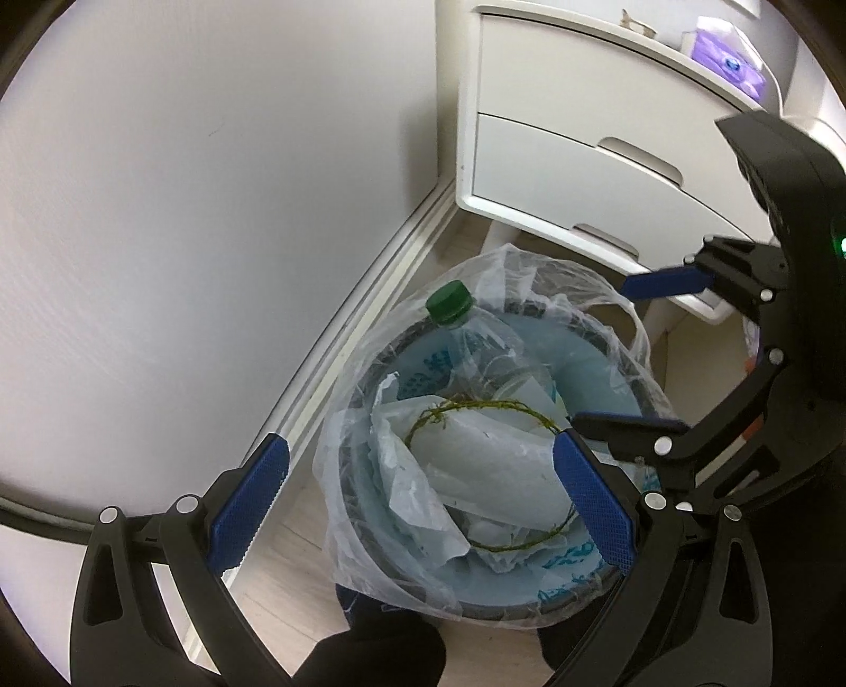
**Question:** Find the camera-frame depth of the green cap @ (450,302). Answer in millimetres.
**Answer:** around 228 millimetres

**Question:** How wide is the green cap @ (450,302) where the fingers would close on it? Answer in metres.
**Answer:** around 0.032 metres

